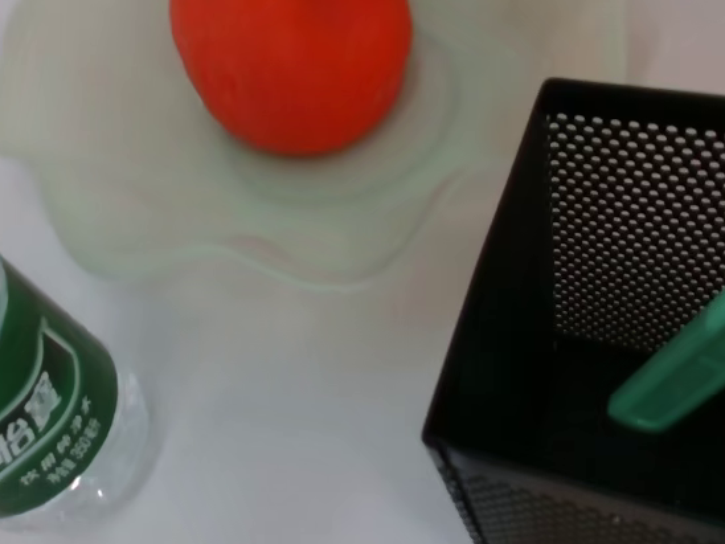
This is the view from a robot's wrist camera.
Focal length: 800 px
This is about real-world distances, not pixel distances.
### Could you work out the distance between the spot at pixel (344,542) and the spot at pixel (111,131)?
7.3in.

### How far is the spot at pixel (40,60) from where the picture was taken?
12.9in.

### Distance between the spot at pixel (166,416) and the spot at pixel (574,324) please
5.1in.

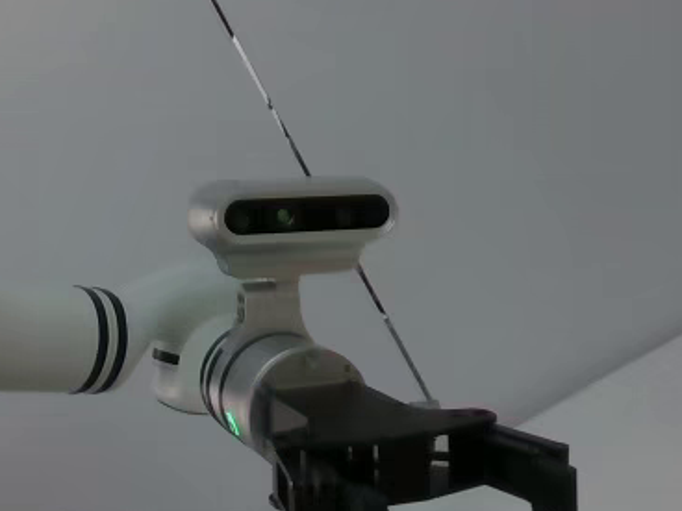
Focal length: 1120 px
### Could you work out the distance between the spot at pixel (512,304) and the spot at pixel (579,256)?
2.6in.

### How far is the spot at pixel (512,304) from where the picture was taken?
35.4in.

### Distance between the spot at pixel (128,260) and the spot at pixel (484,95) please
11.9in.

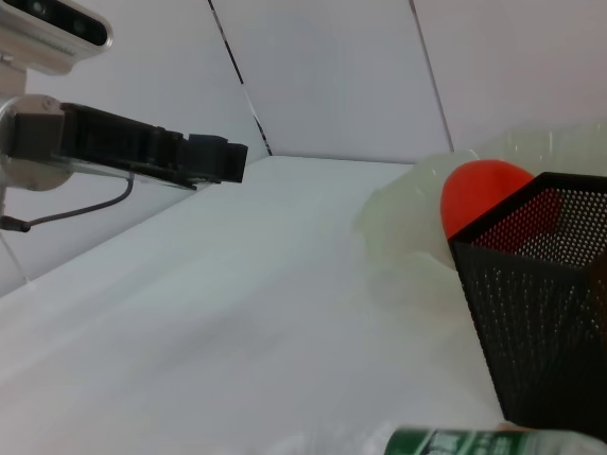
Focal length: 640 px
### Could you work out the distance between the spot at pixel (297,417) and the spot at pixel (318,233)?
11.2in.

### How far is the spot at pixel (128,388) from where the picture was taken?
20.0in.

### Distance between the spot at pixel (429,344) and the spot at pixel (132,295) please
14.6in.

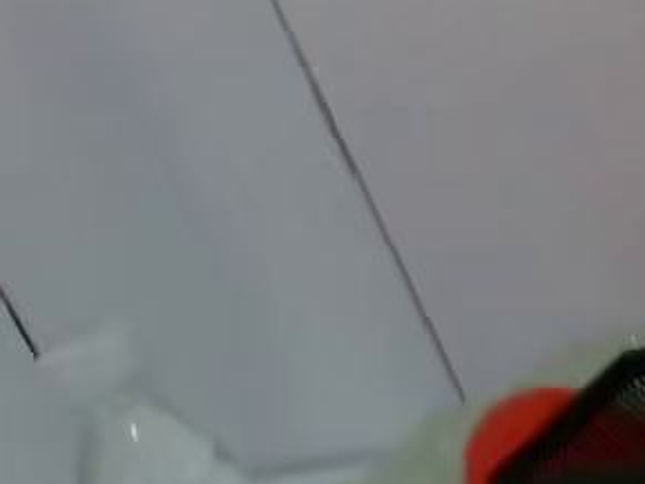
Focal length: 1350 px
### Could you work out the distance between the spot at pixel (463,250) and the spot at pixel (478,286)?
0.8in.

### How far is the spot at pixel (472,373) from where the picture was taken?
28.5in.

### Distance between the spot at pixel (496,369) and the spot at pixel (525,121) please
5.8in.

